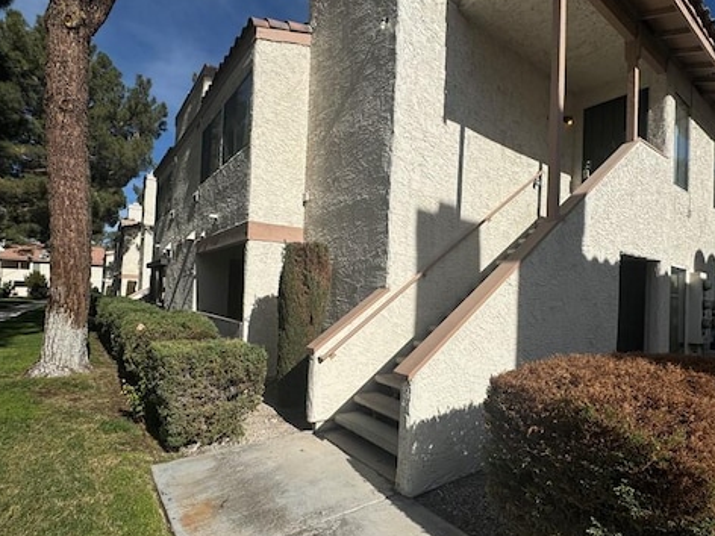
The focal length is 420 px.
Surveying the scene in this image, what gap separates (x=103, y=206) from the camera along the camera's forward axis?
26.4m

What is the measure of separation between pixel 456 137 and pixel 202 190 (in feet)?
25.6

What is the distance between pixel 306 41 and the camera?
29.3ft

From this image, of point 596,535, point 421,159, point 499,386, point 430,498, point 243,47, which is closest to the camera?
point 596,535

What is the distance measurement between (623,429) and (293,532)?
2669 mm

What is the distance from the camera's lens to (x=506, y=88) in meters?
8.53

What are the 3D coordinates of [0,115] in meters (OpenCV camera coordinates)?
(-13.81, -5.85, 16.75)

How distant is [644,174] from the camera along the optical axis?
7.43 meters

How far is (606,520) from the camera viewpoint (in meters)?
2.32

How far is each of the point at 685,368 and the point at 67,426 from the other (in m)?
7.21

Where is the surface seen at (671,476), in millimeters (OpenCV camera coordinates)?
(1632, 1083, 2089)

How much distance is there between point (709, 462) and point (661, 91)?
8465 millimetres

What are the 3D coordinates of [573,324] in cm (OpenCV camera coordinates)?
(311, 83, 592)

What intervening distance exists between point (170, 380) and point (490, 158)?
675cm

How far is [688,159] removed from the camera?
911 centimetres

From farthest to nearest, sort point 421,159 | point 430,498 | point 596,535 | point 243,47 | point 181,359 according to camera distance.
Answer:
point 243,47 → point 421,159 → point 181,359 → point 430,498 → point 596,535

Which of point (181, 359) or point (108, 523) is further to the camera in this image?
point (181, 359)

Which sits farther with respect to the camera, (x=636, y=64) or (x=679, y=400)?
(x=636, y=64)

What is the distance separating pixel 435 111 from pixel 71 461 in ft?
23.3

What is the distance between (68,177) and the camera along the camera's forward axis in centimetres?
831

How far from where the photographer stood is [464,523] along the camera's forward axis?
11.7ft

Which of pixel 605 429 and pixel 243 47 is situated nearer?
pixel 605 429

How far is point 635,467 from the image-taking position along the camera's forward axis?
2207mm
